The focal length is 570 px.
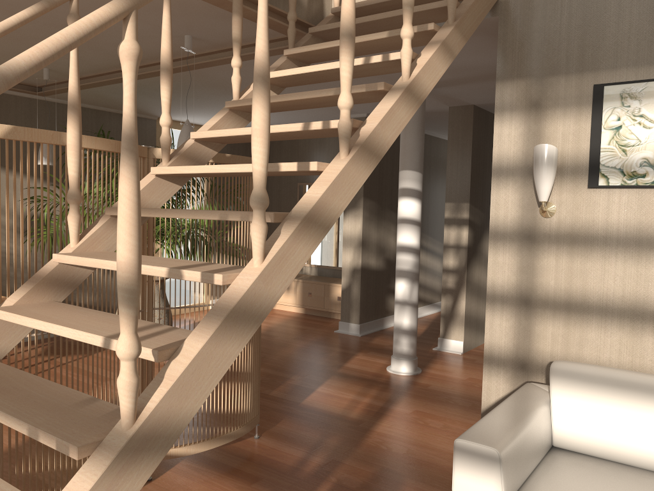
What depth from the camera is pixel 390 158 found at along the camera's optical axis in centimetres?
657

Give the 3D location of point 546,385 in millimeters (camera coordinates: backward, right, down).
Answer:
(-2637, 1021, 653)

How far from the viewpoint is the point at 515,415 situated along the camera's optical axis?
2.23m

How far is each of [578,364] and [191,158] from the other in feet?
6.26

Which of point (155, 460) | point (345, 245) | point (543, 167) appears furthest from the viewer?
point (345, 245)

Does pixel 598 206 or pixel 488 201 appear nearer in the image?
pixel 598 206

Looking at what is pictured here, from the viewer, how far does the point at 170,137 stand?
8.00ft

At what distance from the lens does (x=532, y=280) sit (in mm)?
2908

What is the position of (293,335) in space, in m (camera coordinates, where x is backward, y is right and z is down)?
(-6.14, -0.36, 0.97)

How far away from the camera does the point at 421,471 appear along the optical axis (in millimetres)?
2998

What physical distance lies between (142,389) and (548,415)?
1872 millimetres

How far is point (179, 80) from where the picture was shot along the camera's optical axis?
467 cm

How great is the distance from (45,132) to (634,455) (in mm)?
2588

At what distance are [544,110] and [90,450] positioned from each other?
2536 millimetres

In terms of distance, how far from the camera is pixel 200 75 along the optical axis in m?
4.47

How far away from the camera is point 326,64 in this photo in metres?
2.59

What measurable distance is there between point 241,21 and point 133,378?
2024 mm

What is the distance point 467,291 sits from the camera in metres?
5.52

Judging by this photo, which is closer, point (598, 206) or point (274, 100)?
point (274, 100)

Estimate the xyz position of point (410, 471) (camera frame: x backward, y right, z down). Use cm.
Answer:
(-299, 44, 119)

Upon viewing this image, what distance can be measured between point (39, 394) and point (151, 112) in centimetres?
532

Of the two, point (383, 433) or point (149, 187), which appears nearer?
point (149, 187)

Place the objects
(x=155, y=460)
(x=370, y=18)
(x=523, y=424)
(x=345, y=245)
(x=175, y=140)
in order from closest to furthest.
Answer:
(x=155, y=460) → (x=523, y=424) → (x=370, y=18) → (x=345, y=245) → (x=175, y=140)
